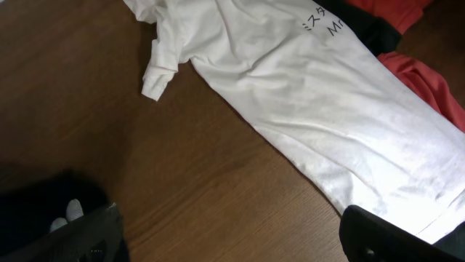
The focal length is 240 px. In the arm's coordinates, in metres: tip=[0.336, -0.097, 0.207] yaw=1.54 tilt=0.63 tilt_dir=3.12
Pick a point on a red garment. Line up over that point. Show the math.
Red garment: pixel (426, 83)
Going straight down, the gripper lands at: (232, 190)
Gap right in the image ≈ 0.256 m
Gap up in the image ≈ 0.138 m
Image right, in the arm's axes = (cos(yaw), sin(yaw)) = (cos(1.54), sin(1.54)) = (0.031, 1.000)
Image up, in the arm's axes = (-sin(yaw), cos(yaw)) = (-1.000, 0.031)
Move = gap right × image right + gap up × image up = 0.256 × (0.031, 1.000) + 0.138 × (-1.000, 0.031) = (-0.130, 0.260) m
Goal = tip + move = (0.336, -0.097) + (-0.130, 0.260) = (0.206, 0.163) m
Length of the move = √((-0.130)² + 0.260²) = 0.291 m
Lined up already (within 0.02 m)? 0.291 ≥ 0.02, so no
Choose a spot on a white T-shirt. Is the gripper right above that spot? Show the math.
White T-shirt: pixel (278, 55)
Going straight down, the gripper lands at: (232, 190)
Gap right in the image ≈ 0.060 m
Gap up in the image ≈ 0.172 m
Image right, in the arm's axes = (cos(yaw), sin(yaw)) = (cos(1.54), sin(1.54)) = (0.031, 1.000)
Image up, in the arm's axes = (-sin(yaw), cos(yaw)) = (-1.000, 0.031)
Move = gap right × image right + gap up × image up = 0.060 × (0.031, 1.000) + 0.172 × (-1.000, 0.031) = (-0.170, 0.065) m
Goal = tip + move = (0.336, -0.097) + (-0.170, 0.065) = (0.166, -0.032) m
Length of the move = √((-0.170)² + 0.065²) = 0.182 m
Lined up (within 0.02 m)? 0.182 ≥ 0.02, so no
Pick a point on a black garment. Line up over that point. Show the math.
Black garment: pixel (378, 36)
Going straight down, the gripper lands at: (232, 190)
Gap right in the image ≈ 0.197 m
Gap up in the image ≈ 0.203 m
Image right, in the arm's axes = (cos(yaw), sin(yaw)) = (cos(1.54), sin(1.54)) = (0.031, 1.000)
Image up, in the arm's axes = (-sin(yaw), cos(yaw)) = (-1.000, 0.031)
Move = gap right × image right + gap up × image up = 0.197 × (0.031, 1.000) + 0.203 × (-1.000, 0.031) = (-0.197, 0.203) m
Goal = tip + move = (0.336, -0.097) + (-0.197, 0.203) = (0.139, 0.106) m
Length of the move = √((-0.197)² + 0.203²) = 0.283 m
Lined up already (within 0.02 m)? 0.283 ≥ 0.02, so no
